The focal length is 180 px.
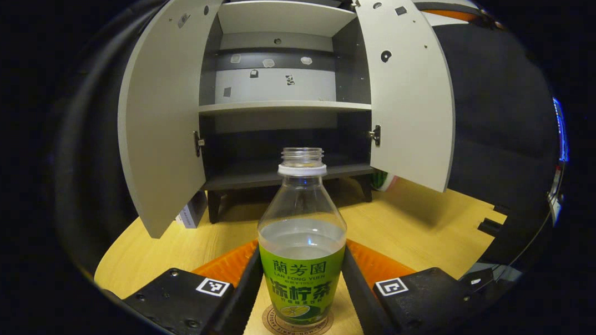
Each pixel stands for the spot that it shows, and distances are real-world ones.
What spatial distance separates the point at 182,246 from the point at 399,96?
0.619 m

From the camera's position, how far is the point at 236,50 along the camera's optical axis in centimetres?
52.0

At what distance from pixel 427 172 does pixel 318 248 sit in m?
0.307

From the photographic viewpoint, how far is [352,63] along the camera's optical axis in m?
0.494

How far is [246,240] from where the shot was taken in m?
0.344

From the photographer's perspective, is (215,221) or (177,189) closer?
(177,189)

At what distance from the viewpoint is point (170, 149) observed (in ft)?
0.701

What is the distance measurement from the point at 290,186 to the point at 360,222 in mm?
351

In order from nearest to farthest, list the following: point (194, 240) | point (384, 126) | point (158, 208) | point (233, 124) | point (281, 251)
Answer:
point (281, 251) < point (158, 208) < point (194, 240) < point (384, 126) < point (233, 124)

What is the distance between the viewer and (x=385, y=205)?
45.9 centimetres

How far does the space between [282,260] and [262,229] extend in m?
0.028

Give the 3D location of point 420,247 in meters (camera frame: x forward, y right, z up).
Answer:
(0.267, 0.250, -0.189)

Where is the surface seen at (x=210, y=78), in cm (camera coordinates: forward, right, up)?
(45.7, -28.6, 32.5)

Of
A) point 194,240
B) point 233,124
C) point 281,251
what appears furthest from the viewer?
point 233,124

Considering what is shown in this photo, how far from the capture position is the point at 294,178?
4.42 inches

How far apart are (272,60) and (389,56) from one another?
0.443 meters

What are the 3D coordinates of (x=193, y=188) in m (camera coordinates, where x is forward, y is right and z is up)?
(0.303, -0.204, -0.047)

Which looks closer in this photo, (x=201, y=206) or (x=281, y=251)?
(x=281, y=251)

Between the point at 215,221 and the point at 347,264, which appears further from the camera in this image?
the point at 215,221

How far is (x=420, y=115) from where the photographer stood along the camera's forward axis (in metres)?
0.279

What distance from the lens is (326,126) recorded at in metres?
0.672

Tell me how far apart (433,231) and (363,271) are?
0.367 metres

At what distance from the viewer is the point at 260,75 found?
0.575 metres
